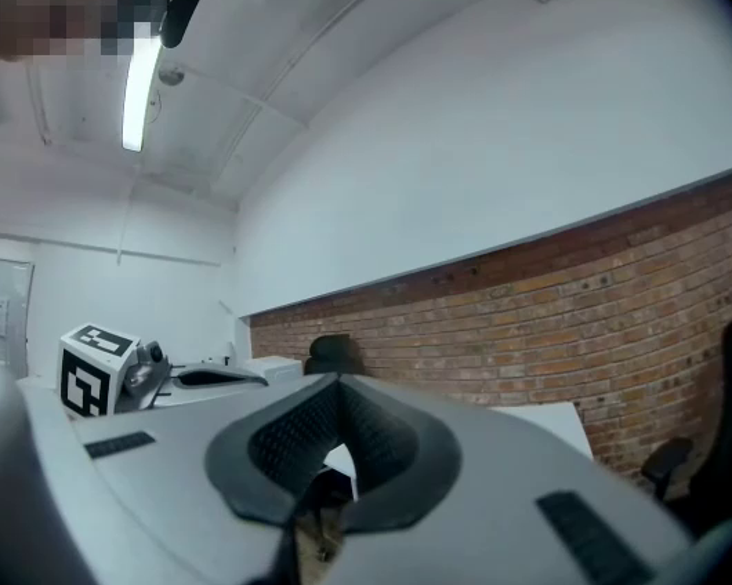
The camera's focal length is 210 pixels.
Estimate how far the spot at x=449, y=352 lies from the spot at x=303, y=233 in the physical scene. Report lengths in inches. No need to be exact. Around 48 in.
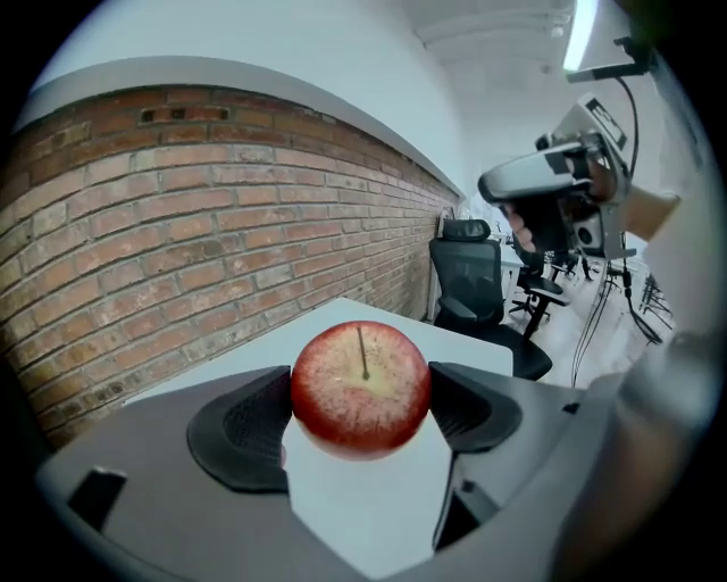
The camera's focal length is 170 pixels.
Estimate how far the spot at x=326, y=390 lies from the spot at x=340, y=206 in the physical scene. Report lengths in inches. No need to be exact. Around 25 in.
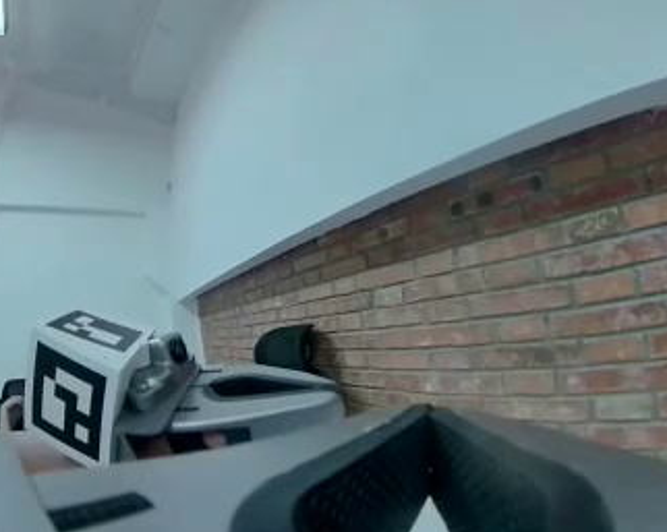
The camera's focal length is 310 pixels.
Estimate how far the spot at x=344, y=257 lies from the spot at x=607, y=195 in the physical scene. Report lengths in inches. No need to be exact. Around 29 in.
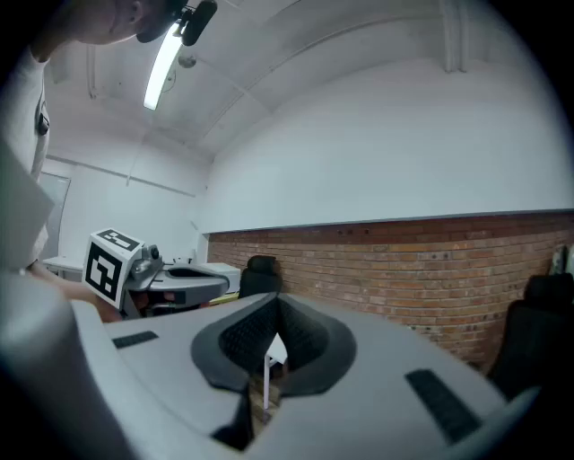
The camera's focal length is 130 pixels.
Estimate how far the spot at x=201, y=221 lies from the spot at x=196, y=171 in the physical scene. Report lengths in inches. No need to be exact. Around 38 in.
